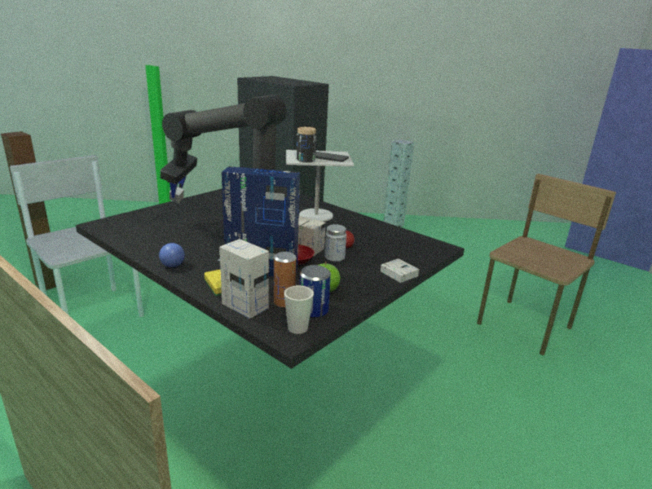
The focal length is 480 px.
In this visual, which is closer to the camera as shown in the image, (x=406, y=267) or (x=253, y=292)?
(x=253, y=292)

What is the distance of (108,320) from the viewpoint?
2693mm

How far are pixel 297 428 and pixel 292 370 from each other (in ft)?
1.239

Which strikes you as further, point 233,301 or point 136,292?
point 136,292

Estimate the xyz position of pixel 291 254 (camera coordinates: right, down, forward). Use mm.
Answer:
(-85, 25, 1172)

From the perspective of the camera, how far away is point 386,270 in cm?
138.3

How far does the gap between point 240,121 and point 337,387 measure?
144.0 cm

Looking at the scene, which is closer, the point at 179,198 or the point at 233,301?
the point at 233,301

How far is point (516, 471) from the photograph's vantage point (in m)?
1.891

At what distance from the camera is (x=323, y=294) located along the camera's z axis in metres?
1.143

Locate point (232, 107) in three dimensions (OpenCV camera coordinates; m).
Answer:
(-0.255, -0.375, 1.311)

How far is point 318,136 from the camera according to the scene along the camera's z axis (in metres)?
2.461

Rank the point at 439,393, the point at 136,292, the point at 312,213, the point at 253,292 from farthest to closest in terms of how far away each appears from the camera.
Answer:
1. the point at 136,292
2. the point at 439,393
3. the point at 312,213
4. the point at 253,292

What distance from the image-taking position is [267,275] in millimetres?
1154

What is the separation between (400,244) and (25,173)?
200.2 centimetres

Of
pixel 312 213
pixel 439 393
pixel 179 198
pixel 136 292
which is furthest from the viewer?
pixel 136 292

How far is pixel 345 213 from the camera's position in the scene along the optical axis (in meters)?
1.829

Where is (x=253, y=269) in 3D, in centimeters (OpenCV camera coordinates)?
(-16.8, 5.7, 110.5)

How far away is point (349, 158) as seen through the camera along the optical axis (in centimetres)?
170.0

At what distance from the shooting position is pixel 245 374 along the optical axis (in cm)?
233.6

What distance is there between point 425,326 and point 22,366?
206.9cm

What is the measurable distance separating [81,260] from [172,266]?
130.3 centimetres

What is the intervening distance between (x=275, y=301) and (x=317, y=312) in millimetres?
115
